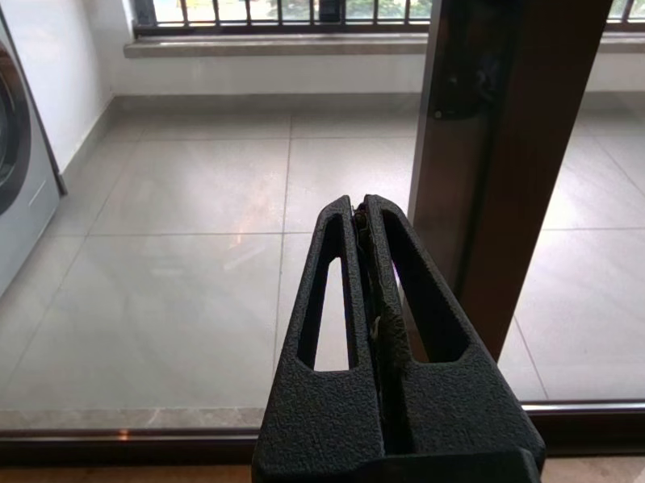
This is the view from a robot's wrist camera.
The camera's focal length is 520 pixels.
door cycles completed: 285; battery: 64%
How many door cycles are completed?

285 door cycles have been completed.

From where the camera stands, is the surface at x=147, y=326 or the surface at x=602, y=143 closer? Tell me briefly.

Pretty sure it's the surface at x=147, y=326.

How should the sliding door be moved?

Slide it gently sideways along its track, without pushing on the glass.

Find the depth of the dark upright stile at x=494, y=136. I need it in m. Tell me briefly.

That's 0.54 m.

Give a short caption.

Gripper facing a tiled balcony doorway

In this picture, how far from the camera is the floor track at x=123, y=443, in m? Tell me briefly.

It's 0.98 m away.

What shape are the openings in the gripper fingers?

Long, tapered slots

